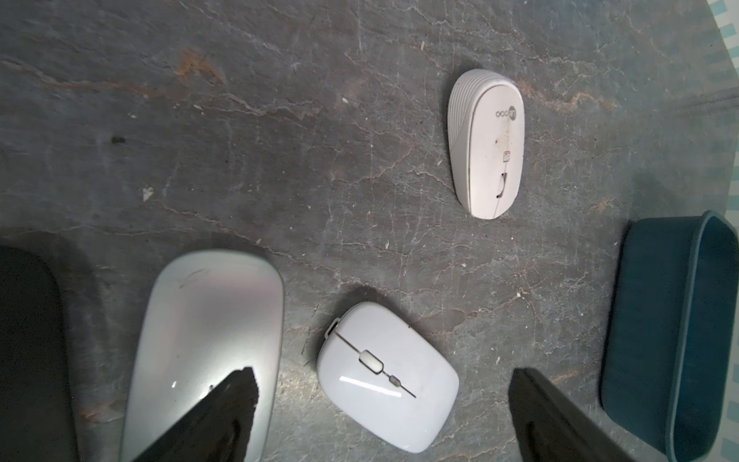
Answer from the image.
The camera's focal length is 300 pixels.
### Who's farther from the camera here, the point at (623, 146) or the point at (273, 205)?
The point at (623, 146)

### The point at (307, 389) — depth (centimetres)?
17.5 centimeters

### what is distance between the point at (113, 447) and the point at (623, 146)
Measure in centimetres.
47.9 centimeters

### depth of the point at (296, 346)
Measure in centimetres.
17.0 centimeters

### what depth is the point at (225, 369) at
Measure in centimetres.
13.3 centimeters

